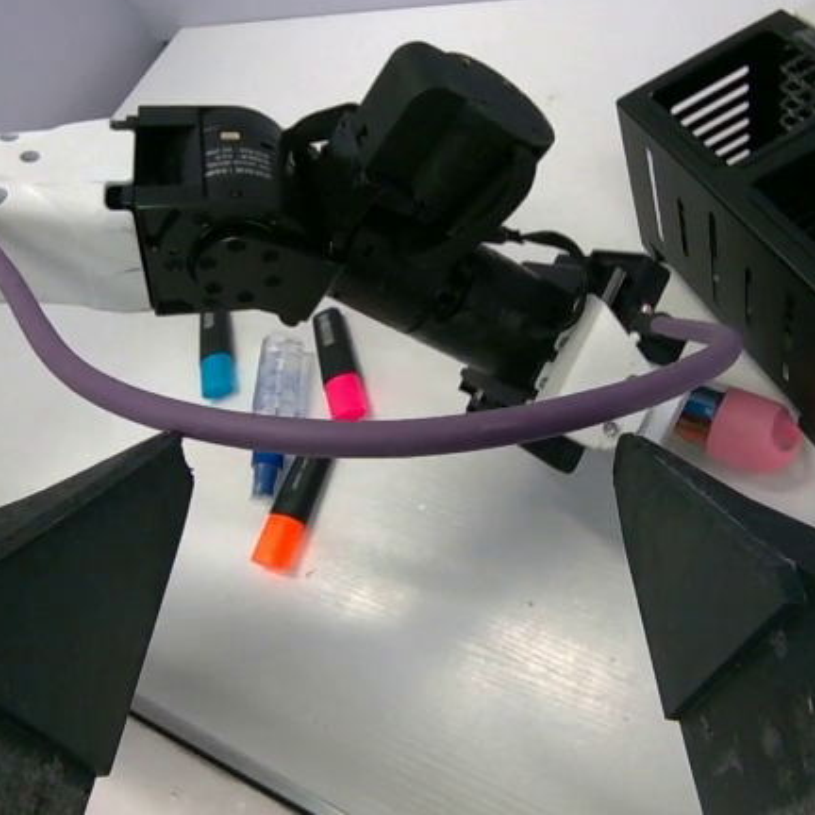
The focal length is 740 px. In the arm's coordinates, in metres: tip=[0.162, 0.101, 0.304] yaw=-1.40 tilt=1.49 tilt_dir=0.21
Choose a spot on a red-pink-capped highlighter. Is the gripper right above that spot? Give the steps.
Red-pink-capped highlighter: at (338, 361)
Going straight down, the gripper lands at: (631, 704)
Error right in the picture ≈ -0.173 m
Error up in the picture ≈ 0.238 m
Picture right, in the arm's axes = (cos(yaw), sin(yaw)) = (cos(-1.40), sin(-1.40)) = (0.170, -0.985)
Picture up, in the arm's axes = (-sin(yaw), cos(yaw)) = (0.985, 0.170)
Move = error right × picture right + error up × picture up = -0.173 × (0.170, -0.985) + 0.238 × (0.985, 0.170) = (0.205, 0.211) m
Goal = tip + move = (0.162, 0.101) + (0.205, 0.211) = (0.367, 0.312) m
Distance to move = √(0.205² + 0.211²) = 0.294 m
Lined up (within 0.02 m)? 0.294 ≥ 0.02, so no
